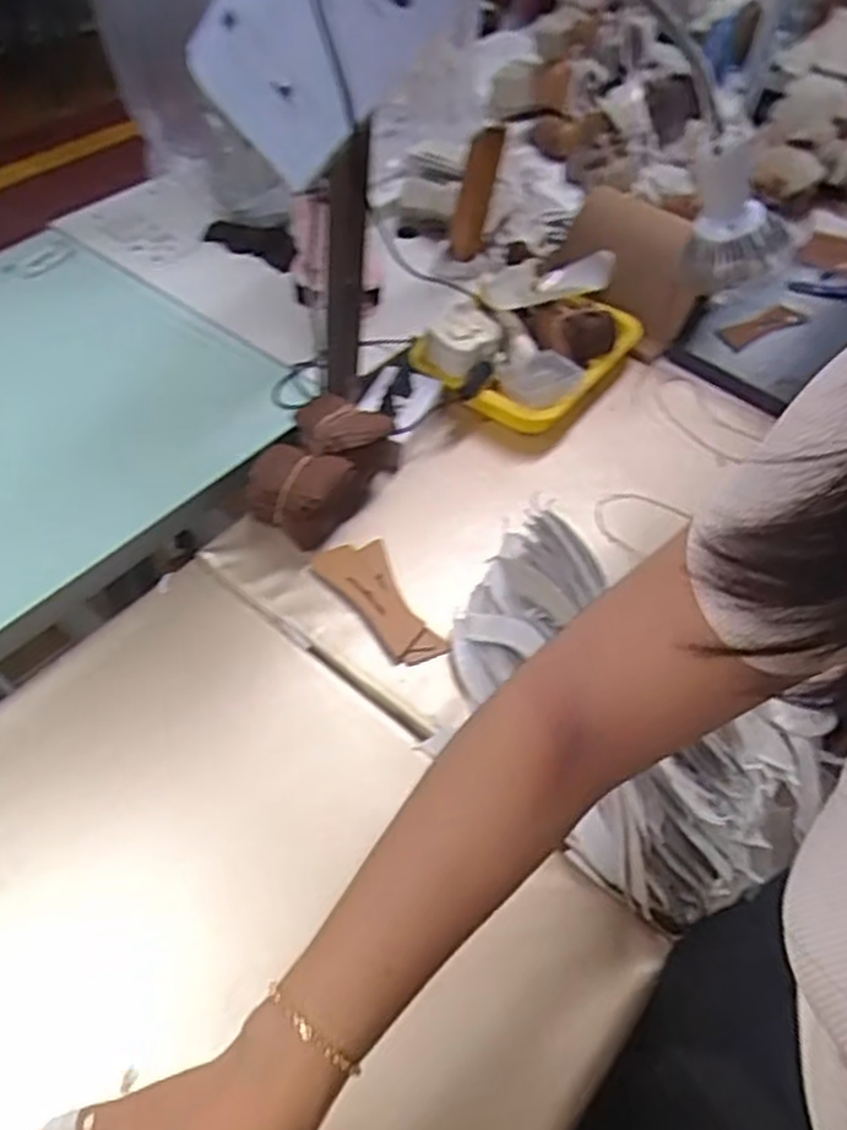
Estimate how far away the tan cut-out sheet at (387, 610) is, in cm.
77.8
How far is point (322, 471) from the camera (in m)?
0.79
